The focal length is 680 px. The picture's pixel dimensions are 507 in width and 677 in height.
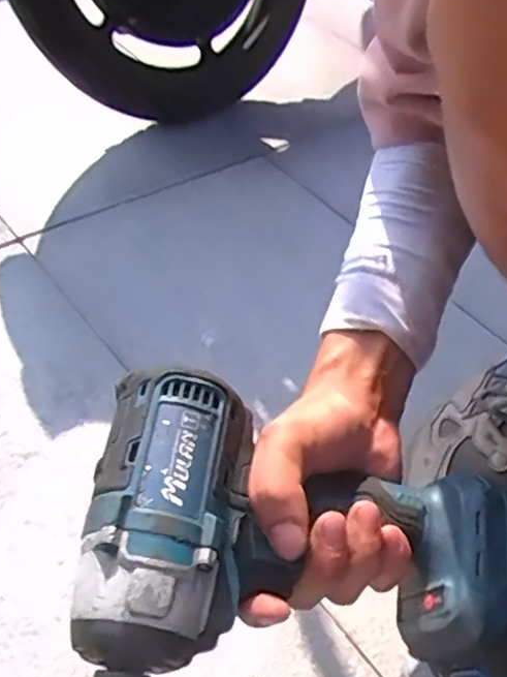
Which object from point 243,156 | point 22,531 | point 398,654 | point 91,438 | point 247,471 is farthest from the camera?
point 243,156

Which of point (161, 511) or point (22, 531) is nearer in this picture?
point (161, 511)

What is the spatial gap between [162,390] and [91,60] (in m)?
0.58

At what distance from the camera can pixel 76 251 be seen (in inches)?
27.03

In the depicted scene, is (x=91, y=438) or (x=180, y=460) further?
(x=91, y=438)

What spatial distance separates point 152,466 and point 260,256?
1.714 feet

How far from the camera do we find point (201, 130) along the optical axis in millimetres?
837

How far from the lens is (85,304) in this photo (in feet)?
2.18

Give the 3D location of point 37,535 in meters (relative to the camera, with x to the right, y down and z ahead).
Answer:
(-0.149, 0.137, 0.468)

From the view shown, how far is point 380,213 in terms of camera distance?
1.304ft

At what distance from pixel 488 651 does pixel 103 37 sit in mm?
724

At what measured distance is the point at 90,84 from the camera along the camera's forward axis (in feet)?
2.56

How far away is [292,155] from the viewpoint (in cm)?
84.4

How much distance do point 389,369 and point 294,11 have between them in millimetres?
671

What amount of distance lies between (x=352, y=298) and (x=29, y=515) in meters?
0.28

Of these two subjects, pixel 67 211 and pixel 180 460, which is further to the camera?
pixel 67 211

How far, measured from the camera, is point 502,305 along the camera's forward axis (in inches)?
29.09

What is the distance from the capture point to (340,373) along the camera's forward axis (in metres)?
0.35

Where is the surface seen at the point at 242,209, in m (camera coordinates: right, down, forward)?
(-0.012, -0.148, 0.795)

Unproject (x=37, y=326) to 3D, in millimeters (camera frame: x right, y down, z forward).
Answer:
(-193, -10, 619)

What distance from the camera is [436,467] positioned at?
0.47m

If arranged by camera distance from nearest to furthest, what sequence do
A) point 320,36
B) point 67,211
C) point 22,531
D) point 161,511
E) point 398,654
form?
point 161,511 < point 398,654 < point 22,531 < point 67,211 < point 320,36

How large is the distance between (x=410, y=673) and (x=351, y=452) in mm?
181
